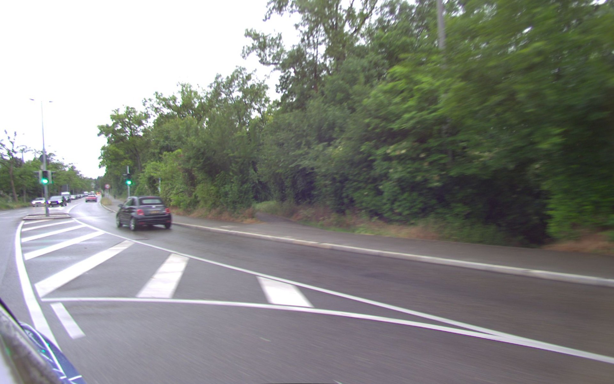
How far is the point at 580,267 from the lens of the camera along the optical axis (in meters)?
7.99

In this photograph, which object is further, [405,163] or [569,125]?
[405,163]

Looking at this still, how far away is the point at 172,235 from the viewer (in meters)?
12.5

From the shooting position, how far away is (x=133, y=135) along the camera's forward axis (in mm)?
65087

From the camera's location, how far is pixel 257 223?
51.5 ft

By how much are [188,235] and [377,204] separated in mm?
7569

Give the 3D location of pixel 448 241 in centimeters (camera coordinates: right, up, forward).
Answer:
(484, -161, 1055)

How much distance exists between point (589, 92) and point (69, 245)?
14.2 m

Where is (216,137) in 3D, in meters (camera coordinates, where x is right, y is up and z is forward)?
(-4.83, 2.95, 18.02)

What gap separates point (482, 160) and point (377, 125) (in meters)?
4.13

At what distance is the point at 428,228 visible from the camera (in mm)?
10920

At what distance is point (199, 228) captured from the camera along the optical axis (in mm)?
14163

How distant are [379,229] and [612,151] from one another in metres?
6.46

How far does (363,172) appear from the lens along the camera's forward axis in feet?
44.6

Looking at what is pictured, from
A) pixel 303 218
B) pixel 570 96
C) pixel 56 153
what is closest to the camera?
pixel 570 96

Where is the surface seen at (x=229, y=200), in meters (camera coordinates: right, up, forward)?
(-3.99, -0.52, 17.55)

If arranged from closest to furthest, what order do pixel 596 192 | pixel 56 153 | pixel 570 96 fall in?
pixel 570 96 < pixel 596 192 < pixel 56 153

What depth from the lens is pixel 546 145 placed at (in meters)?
7.58

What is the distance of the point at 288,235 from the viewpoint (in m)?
10.9

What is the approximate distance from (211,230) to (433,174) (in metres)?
8.95

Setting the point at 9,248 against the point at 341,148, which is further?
the point at 341,148

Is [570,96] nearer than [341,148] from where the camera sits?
Yes

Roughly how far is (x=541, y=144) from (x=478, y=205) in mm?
4669
